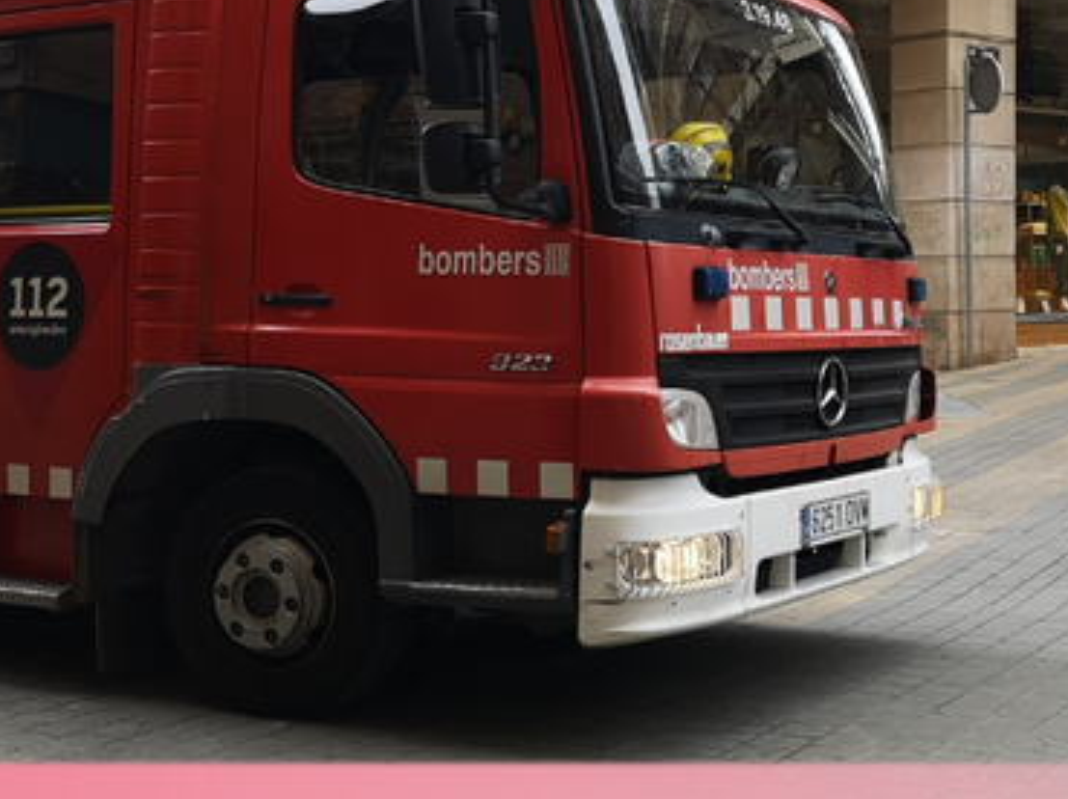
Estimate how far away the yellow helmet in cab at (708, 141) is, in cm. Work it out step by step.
Opposite edges: (677, 127), (730, 177)
True span ≈ 22.9 cm
Span in pixels = √((730 − 677)² + (177 − 127)²) = 73 px
Focal length ≈ 1970 px
Distance = focal length × true span ÷ span in pixels = 1970 × 22.9 ÷ 73 = 618.0 cm
